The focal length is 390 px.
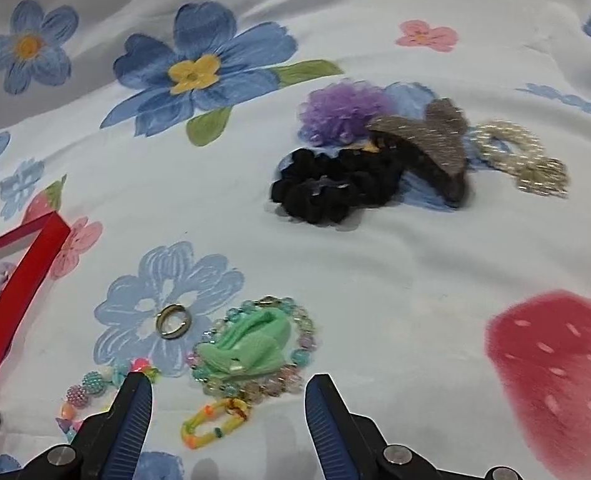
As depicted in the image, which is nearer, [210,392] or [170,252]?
[210,392]

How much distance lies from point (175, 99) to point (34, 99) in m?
0.28

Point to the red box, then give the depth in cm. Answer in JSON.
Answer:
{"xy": [11, 309], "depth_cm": 26.4}

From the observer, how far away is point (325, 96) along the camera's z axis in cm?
31.8

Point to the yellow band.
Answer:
[217, 420]

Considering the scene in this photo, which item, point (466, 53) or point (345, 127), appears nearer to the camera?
point (345, 127)

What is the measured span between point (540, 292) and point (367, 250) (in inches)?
4.07

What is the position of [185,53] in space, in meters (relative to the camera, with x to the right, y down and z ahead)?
(-0.151, -0.283, 0.511)

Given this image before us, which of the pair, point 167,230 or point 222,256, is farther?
point 167,230

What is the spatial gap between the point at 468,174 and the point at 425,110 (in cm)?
5.5

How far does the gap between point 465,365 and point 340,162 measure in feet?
0.51

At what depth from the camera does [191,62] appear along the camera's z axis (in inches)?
19.53

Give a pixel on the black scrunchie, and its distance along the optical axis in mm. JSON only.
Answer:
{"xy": [335, 180], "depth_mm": 261}

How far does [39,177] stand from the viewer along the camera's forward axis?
470 millimetres

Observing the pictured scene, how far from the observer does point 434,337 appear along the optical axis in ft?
0.57

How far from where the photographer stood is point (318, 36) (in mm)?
463

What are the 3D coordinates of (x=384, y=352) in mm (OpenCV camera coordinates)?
(44, 52, 175)

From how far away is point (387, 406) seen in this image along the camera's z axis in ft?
0.47

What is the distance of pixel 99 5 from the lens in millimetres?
462

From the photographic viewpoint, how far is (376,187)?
0.757 feet
